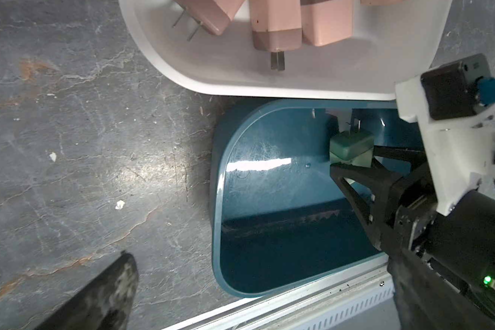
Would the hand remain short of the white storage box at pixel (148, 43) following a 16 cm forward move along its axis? nope
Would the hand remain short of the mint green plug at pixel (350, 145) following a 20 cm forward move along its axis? nope
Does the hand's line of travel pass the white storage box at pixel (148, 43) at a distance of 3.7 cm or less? nope
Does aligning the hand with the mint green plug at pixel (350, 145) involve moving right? yep
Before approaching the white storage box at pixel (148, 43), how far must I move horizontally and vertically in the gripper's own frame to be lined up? 5.7 cm left and 6.9 cm up
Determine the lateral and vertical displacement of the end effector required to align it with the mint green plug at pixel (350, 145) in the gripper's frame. 9.0 cm right and 3.6 cm down
